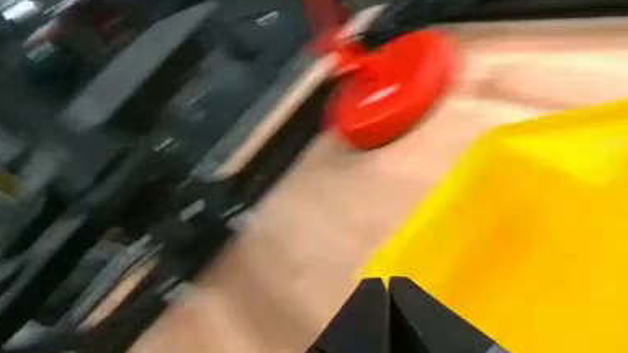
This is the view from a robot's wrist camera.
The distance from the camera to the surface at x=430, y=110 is 494 millimetres.
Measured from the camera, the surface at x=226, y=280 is 543 millimetres away.
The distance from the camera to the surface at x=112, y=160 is 546 millimetres.
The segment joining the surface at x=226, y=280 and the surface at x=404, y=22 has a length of 357 millimetres.
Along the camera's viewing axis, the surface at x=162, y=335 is 557 millimetres out.
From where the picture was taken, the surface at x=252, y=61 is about 3502 millimetres away.
